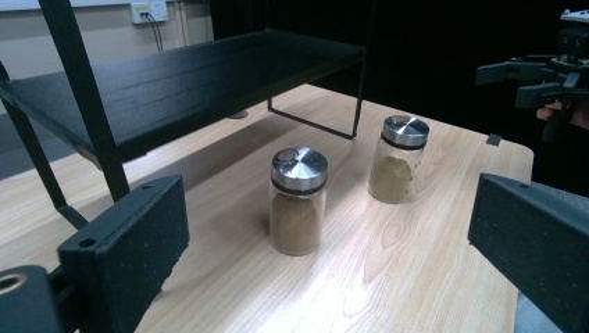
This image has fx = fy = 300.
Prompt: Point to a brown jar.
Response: (297, 201)

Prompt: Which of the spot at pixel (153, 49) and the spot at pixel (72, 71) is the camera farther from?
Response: spot at pixel (153, 49)

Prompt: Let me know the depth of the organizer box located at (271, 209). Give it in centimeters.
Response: no organizer box visible

